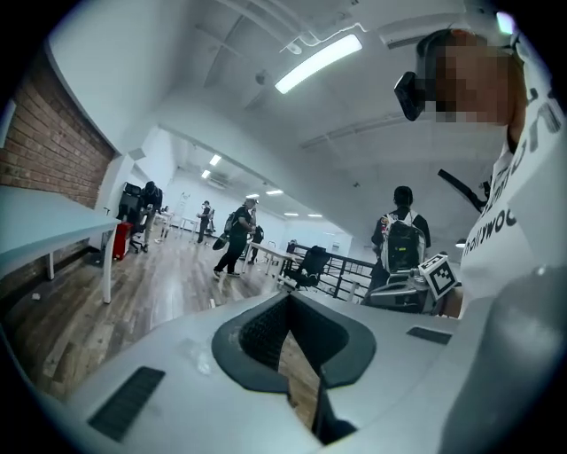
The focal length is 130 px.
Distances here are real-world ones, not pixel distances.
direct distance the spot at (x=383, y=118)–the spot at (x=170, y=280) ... 4.2 m
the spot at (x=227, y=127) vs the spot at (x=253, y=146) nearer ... the spot at (x=227, y=127)
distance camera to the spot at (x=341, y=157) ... 3.1 m
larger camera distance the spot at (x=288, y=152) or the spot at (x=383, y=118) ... the spot at (x=288, y=152)
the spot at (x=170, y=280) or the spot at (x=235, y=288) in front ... the spot at (x=170, y=280)
